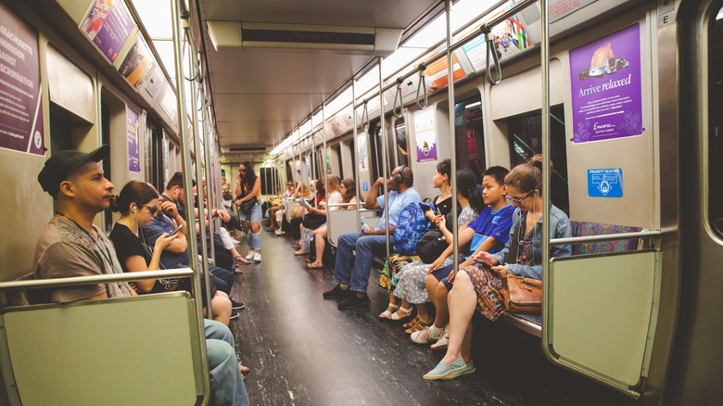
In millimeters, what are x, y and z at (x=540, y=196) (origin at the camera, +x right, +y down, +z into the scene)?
(1199, -40, 2943)

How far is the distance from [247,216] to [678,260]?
6946 millimetres

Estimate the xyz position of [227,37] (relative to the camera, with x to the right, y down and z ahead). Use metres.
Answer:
(-1.12, -1.38, 3.68)

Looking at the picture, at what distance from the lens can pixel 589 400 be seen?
8.53 ft

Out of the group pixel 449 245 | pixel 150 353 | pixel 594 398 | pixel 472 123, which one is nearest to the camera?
pixel 150 353

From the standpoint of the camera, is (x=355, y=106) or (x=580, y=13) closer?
(x=580, y=13)

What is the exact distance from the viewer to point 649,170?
2688 mm

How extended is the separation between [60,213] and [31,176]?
16.4 inches

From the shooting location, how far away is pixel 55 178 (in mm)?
1993

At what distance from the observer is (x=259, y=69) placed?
4.96 m

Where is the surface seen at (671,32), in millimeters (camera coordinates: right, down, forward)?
(1623, -890, 2305)

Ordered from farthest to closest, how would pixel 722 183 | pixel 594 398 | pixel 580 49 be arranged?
pixel 580 49
pixel 594 398
pixel 722 183

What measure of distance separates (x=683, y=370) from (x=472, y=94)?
331cm

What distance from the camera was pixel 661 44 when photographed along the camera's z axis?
2348mm

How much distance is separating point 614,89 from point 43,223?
356cm

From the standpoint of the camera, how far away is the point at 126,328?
1.67 m

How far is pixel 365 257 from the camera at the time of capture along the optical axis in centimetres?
491

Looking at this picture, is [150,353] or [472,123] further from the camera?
[472,123]

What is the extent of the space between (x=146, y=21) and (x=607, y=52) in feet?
11.8

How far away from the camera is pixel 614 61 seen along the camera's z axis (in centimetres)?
288

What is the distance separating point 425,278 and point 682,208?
191 centimetres

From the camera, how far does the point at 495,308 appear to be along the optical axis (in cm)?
293

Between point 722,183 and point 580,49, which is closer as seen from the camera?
point 722,183
